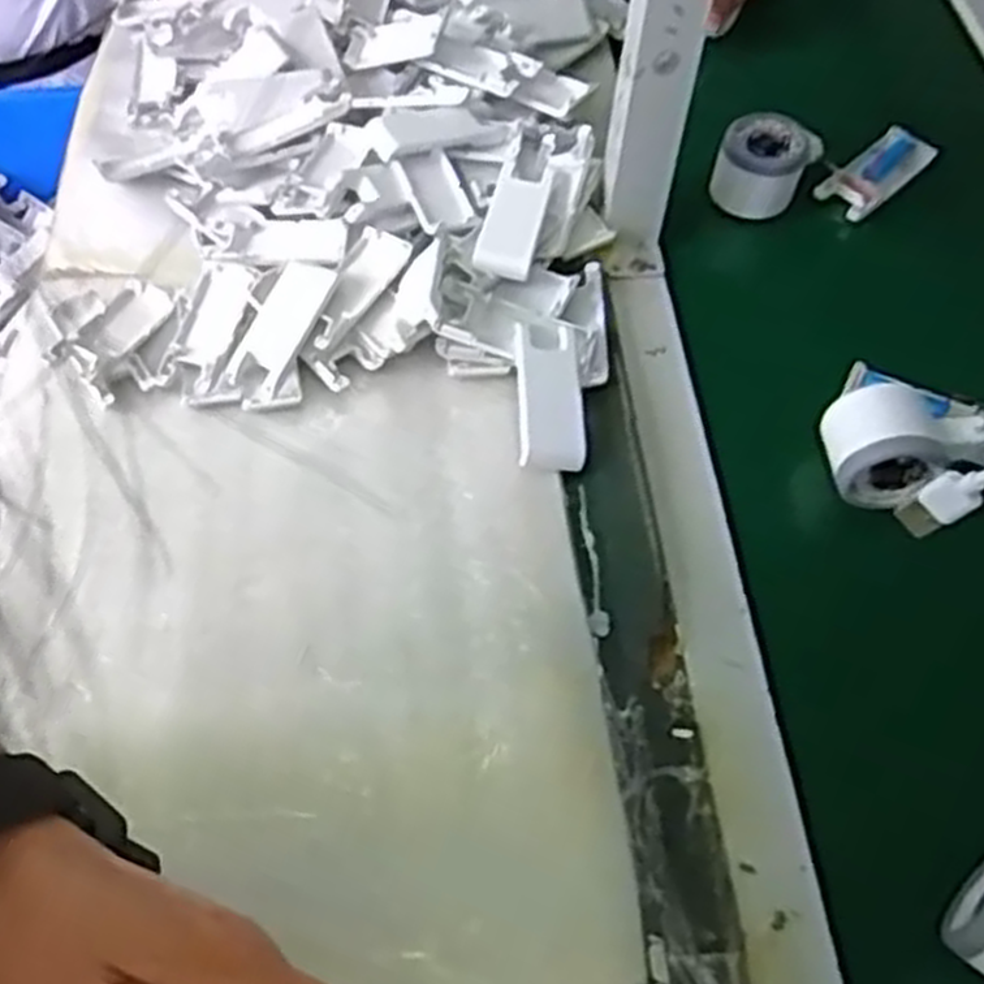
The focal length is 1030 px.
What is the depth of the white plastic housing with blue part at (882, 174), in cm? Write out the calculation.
Edge pixels: (818, 200), (907, 130)
Physical size ≈ 8.6 cm
Size in the image = √((907 − 818)² + (200 − 130)²) = 113 px
Depth = focal length × physical size ÷ size in the image = 1030 × 8.6 ÷ 113 = 78.4 cm
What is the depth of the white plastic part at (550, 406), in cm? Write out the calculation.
Edge pixels: (546, 323), (553, 471)
Physical size ≈ 9.3 cm
Size in the image = √((553 − 546)² + (471 − 323)²) = 148 px
Depth = focal length × physical size ÷ size in the image = 1030 × 9.3 ÷ 148 = 64.7 cm
